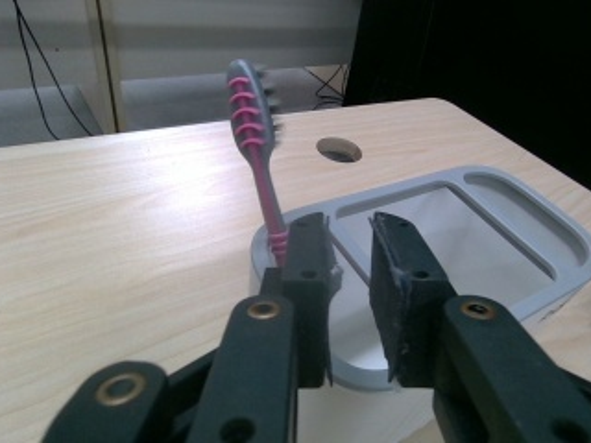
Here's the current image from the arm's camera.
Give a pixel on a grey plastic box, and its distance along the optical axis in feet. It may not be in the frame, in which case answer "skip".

[586, 251], 0.6 ft

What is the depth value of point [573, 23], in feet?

3.2 ft

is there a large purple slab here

No

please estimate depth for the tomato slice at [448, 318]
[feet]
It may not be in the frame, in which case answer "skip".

skip

